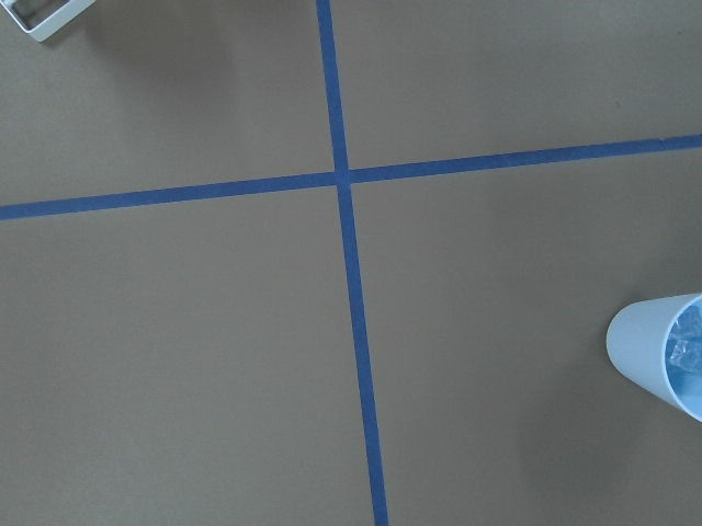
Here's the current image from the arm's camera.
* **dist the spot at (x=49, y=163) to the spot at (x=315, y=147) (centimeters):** 18.9
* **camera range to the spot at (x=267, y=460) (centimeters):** 36.0
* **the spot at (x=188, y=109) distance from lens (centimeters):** 36.4
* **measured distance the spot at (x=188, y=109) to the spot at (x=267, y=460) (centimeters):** 25.6
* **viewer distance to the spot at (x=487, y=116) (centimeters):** 36.7
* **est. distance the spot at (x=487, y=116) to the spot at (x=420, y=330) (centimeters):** 16.1
